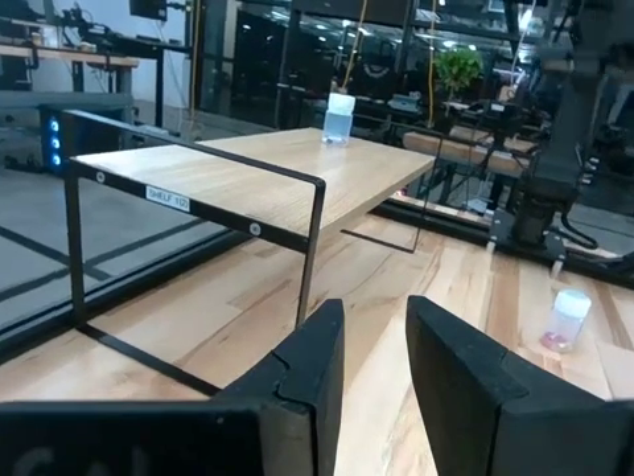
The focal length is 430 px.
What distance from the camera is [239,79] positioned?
4.008m

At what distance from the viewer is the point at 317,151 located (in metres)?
0.498

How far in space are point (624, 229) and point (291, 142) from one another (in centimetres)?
396.9

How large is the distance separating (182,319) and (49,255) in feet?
7.007

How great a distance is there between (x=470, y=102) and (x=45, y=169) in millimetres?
3048

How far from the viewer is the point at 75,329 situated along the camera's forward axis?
0.369 m

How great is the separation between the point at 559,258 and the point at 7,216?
2.844 metres

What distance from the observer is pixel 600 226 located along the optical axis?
11.403 feet

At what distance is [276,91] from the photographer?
12.839 ft

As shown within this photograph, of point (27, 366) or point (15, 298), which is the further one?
point (15, 298)

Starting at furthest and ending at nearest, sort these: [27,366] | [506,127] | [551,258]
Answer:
[506,127] → [551,258] → [27,366]

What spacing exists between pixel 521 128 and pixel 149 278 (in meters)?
2.129

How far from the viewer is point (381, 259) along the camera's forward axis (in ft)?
1.986

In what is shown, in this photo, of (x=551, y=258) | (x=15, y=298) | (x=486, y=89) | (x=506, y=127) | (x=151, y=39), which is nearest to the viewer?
(x=551, y=258)

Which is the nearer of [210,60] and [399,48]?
[399,48]

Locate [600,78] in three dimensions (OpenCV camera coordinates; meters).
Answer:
(0.299, -0.168, 0.436)

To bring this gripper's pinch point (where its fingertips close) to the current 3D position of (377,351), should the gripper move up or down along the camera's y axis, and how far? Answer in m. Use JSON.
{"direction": "down", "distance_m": 0.087}

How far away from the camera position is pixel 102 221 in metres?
2.423

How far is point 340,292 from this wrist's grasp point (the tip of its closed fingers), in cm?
39.4

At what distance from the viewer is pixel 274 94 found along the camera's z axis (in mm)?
3915

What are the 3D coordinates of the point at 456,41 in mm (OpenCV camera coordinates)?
(1041, -1462, 3141)

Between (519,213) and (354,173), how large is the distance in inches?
16.02

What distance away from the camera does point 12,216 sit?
2.514 metres

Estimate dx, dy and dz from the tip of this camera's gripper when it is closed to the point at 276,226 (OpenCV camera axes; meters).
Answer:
(-0.039, -0.027, 0.150)

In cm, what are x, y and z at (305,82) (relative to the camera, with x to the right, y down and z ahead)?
(-9.2, -133.4, 369.1)

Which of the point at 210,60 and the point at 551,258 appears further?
the point at 210,60

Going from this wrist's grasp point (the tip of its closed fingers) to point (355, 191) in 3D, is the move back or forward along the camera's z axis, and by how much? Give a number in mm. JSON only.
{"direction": "forward", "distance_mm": 257}
